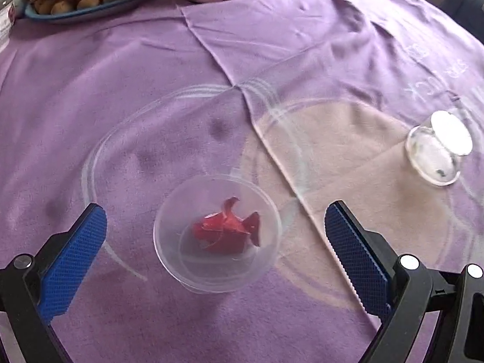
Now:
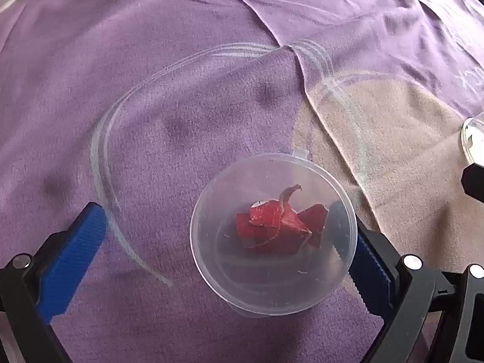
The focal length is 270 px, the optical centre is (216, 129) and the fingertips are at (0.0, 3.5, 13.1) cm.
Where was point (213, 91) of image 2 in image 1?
[174, 128]
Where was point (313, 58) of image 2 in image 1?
[259, 93]
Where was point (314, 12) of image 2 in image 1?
[267, 49]
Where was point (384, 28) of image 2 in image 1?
[331, 56]
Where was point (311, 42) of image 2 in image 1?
[258, 80]
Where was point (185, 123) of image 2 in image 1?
[153, 155]
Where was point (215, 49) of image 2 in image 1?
[178, 92]
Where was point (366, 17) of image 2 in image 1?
[313, 49]
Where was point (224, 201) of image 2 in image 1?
[184, 214]
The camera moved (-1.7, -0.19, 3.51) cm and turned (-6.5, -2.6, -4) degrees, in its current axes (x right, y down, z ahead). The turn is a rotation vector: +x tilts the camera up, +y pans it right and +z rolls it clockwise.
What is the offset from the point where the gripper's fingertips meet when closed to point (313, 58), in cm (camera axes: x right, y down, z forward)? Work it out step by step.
Same point in image 1: (259, 93)
Lens distortion: too large to triangulate
Depth ≈ 15.7 cm
Right of the camera ≈ 6.1 cm
Down from the camera ≈ -4.4 cm
From the fingertips = (right, down, depth) - fingertips = (6.1, -4.4, 15.7) - (0.0, 3.5, 13.1) = (6.1, -7.9, 2.6) cm
Is that point where the fingertips would close? no
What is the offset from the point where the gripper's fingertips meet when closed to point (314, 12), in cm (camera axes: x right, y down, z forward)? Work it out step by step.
Same point in image 1: (267, 49)
Lens distortion: too large to triangulate
Depth ≈ 20.6 cm
Right of the camera ≈ 8.5 cm
Down from the camera ≈ -10.1 cm
From the fingertips = (right, down, depth) - fingertips = (8.5, -10.1, 20.6) - (0.0, 3.5, 13.1) = (8.5, -13.6, 7.5) cm
Is that point where the fingertips would close? no
